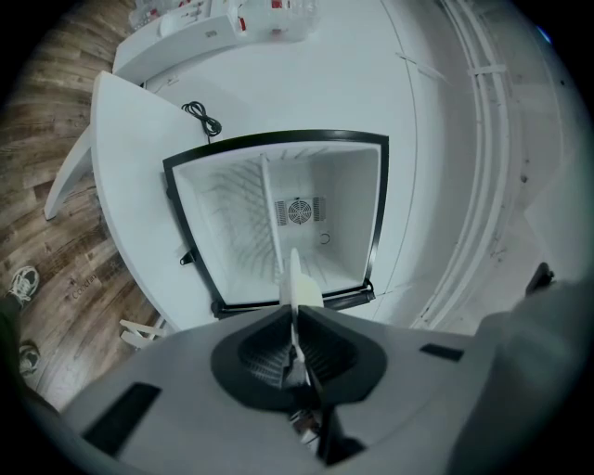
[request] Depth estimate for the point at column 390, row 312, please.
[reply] From the viewpoint of this photo, the point at column 390, row 312 is 180.5 cm away.
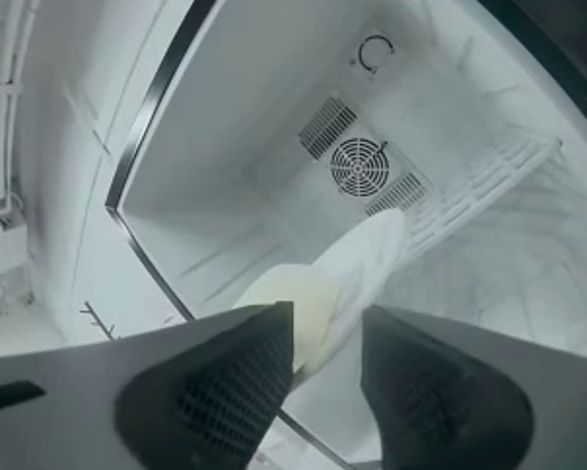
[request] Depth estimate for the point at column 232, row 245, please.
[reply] From the viewpoint of this photo, the point at column 232, row 245 is 40.6 cm away.
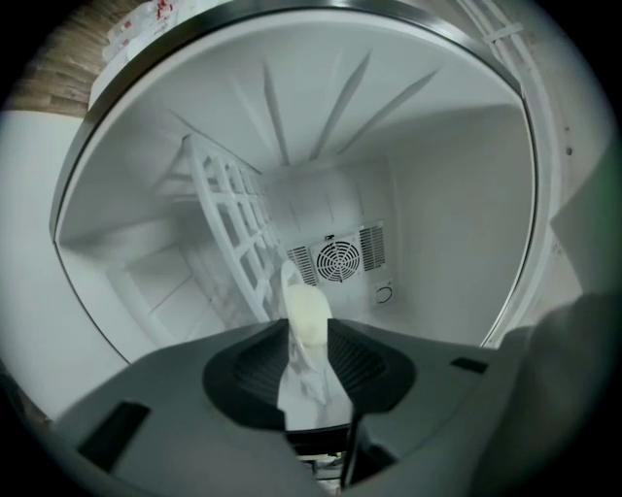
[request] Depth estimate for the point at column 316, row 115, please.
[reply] From the viewpoint of this photo, the point at column 316, row 115 is 7.4 cm away.
